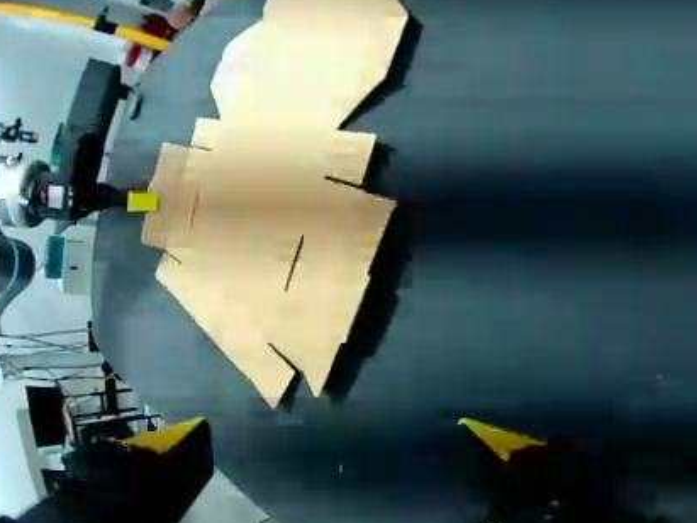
> how far away is the spot at (80,87) from the camera in this shot
Measure in inches. Just the number.
42
> how far away is the spot at (538,180) from the camera in this shot
Measure in inches. Just the number.
7
> how far away is the spot at (538,94) from the camera in this shot
Measure in inches. Just the number.
7
